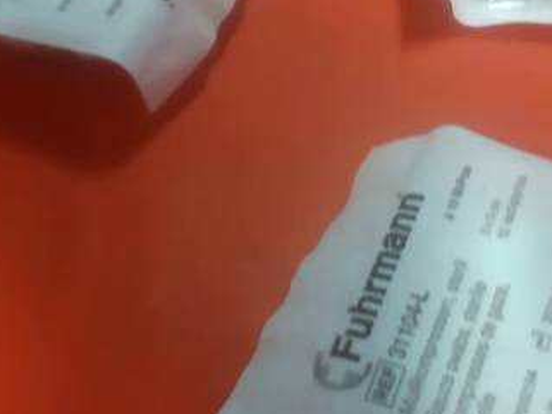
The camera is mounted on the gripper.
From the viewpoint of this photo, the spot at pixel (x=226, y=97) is 24 cm away.
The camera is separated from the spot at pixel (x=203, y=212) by 22 cm.
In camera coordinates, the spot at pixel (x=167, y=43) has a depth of 22 cm.
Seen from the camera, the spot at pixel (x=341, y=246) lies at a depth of 19 cm.
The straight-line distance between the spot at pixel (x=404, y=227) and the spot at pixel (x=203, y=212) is 5 cm.
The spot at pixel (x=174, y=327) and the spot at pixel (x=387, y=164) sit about 5 cm from each other.
